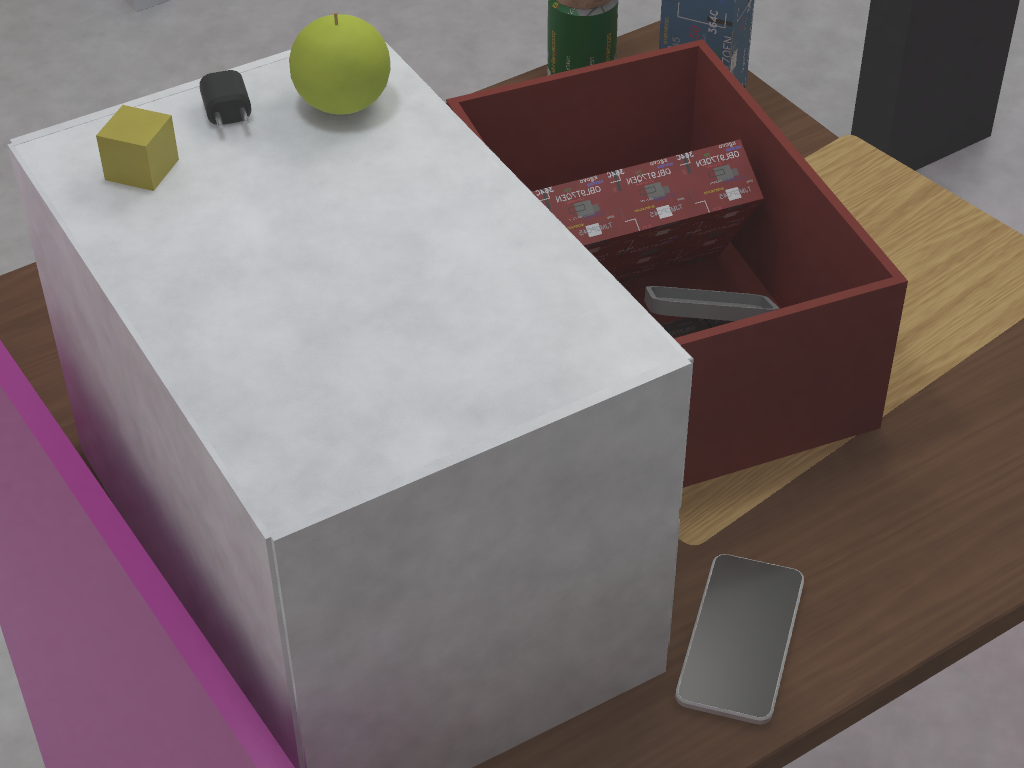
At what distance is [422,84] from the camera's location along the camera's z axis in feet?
4.728

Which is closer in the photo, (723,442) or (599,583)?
(599,583)

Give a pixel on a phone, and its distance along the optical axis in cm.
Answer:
(740, 639), 143.1 cm

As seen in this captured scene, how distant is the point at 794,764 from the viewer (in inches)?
96.77

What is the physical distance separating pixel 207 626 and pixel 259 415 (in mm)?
269

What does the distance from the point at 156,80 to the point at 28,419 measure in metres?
2.337

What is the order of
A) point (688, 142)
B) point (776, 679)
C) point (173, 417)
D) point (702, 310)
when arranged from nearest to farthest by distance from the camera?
point (173, 417) < point (776, 679) < point (702, 310) < point (688, 142)

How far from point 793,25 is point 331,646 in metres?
2.809

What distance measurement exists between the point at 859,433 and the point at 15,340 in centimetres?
77.3

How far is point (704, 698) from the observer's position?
1391mm

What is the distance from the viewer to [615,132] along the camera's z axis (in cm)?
177.0

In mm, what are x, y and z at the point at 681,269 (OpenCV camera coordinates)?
(162, -110, 1760)

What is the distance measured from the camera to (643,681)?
55.55 inches

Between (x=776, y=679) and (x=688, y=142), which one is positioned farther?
(x=688, y=142)

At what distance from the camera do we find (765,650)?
142.3 cm

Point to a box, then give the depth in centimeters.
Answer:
[659, 210], 161.9 centimeters

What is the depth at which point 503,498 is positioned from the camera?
117.6 cm

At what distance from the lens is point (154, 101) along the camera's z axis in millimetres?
1409

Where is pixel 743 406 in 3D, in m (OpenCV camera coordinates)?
(0.191, 0.019, 1.517)
